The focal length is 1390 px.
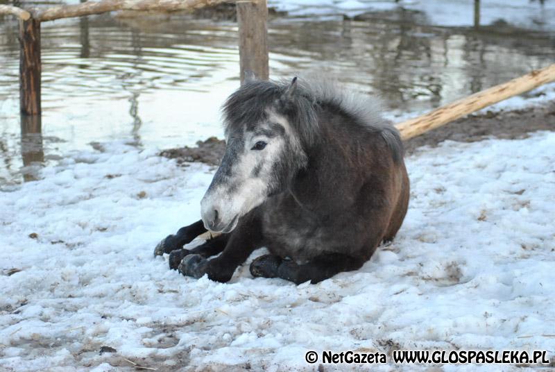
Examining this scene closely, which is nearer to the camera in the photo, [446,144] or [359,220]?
[359,220]

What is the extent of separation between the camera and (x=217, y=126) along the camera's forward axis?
16703 millimetres

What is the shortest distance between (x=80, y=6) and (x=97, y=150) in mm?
1988

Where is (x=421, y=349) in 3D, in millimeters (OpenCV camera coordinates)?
(637, 723, 6168)

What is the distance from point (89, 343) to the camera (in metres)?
6.46

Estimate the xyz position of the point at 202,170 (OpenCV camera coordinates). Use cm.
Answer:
(-70, -15, 1311)

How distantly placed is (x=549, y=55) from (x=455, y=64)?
208cm

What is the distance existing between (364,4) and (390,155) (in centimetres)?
3152

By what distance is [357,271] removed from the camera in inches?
329

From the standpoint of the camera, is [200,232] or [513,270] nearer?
[513,270]

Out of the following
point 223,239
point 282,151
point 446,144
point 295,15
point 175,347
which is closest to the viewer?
point 175,347

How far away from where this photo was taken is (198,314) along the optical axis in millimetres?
7109

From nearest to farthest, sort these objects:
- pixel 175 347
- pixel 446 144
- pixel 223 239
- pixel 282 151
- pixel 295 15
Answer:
pixel 175 347 → pixel 282 151 → pixel 223 239 → pixel 446 144 → pixel 295 15

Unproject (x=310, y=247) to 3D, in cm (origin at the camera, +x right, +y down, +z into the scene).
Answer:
(20, 36, 827)

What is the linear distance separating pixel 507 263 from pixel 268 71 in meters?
4.79

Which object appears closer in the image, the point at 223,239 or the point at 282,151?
the point at 282,151

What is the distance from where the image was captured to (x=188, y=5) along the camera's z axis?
13281mm

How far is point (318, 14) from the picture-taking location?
120 feet

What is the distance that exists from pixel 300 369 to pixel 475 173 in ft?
21.8

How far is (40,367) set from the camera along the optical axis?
5.98 metres

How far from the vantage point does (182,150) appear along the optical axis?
14320 mm

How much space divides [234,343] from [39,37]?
1097cm

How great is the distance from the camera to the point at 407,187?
945 cm
